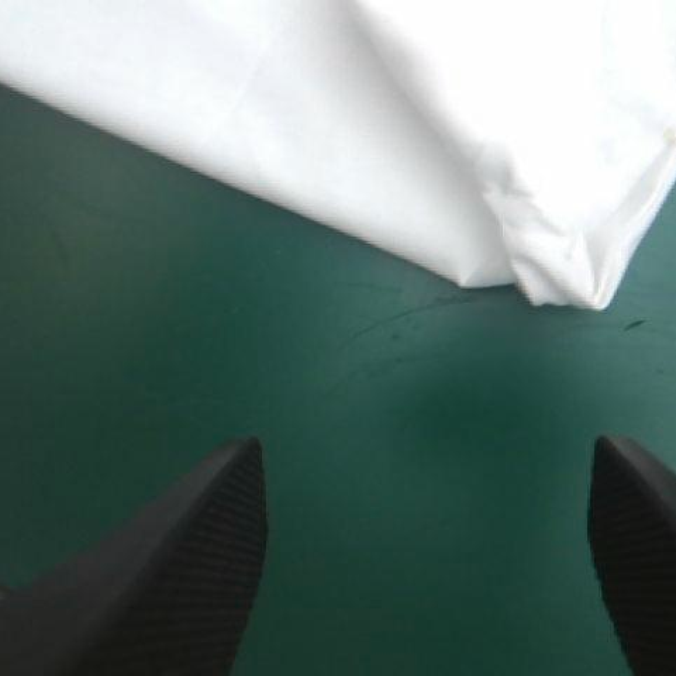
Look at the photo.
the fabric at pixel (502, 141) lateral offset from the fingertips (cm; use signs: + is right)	2.7
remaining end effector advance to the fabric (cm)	13.2
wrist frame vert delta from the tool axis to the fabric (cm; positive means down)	-4.2
